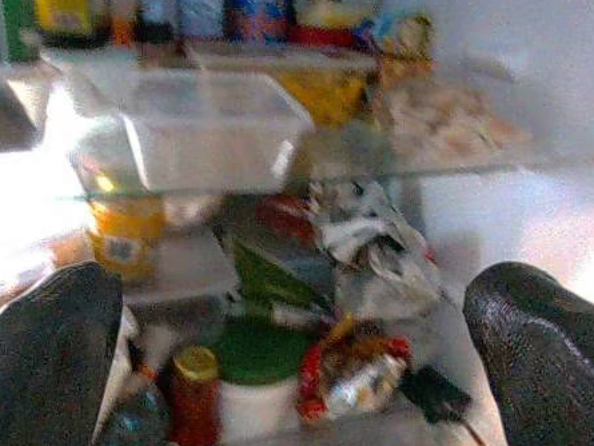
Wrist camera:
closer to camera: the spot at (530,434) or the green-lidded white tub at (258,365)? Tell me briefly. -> The spot at (530,434), by the look of it.
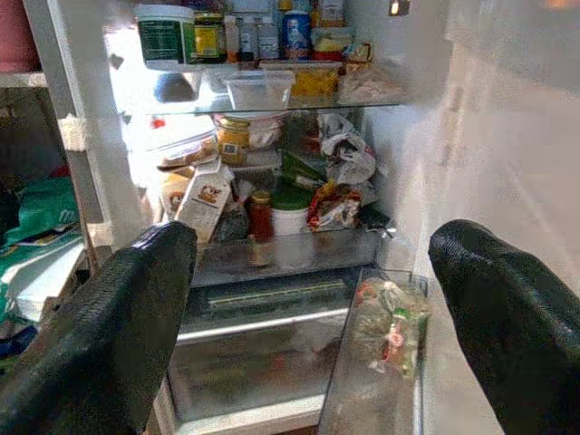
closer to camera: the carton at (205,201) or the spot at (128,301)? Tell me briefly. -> The spot at (128,301), by the look of it.
